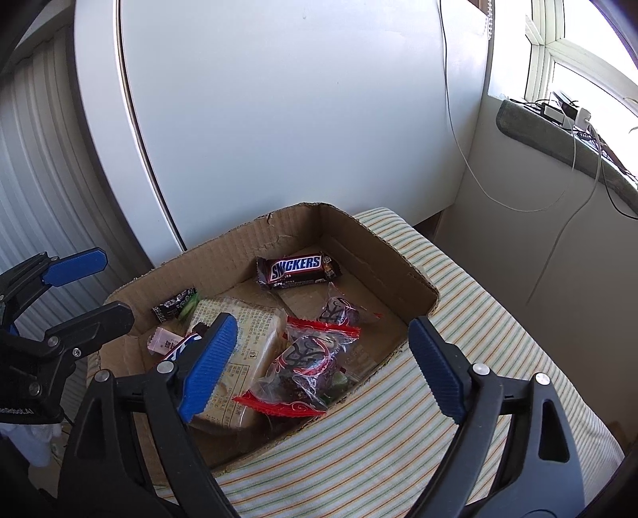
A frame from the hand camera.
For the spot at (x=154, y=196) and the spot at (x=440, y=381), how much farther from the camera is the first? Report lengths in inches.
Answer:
4.5
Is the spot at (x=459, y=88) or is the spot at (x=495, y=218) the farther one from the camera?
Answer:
spot at (x=495, y=218)
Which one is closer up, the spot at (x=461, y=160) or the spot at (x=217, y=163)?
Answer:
spot at (x=217, y=163)
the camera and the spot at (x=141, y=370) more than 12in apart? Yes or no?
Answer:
no
